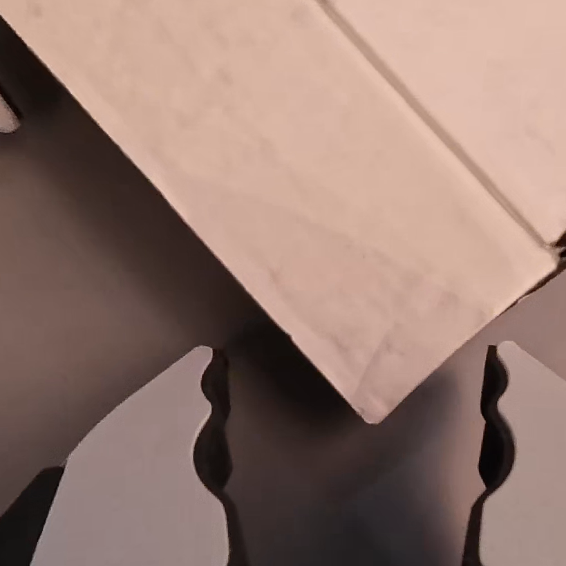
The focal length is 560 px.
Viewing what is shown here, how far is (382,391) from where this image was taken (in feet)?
0.36

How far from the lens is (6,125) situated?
0.16 meters

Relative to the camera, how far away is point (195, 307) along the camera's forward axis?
0.16 metres

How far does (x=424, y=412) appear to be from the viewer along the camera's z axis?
0.15 m

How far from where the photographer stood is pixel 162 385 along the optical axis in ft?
0.37

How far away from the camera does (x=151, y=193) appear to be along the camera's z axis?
167mm

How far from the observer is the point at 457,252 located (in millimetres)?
111
